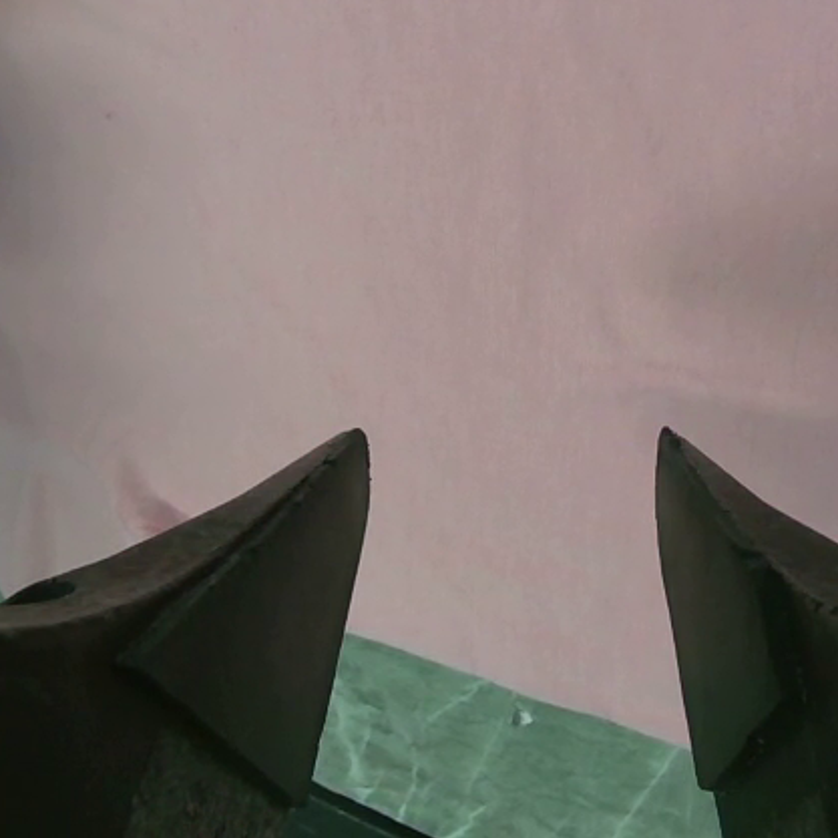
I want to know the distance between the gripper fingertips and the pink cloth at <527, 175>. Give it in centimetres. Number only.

9.6

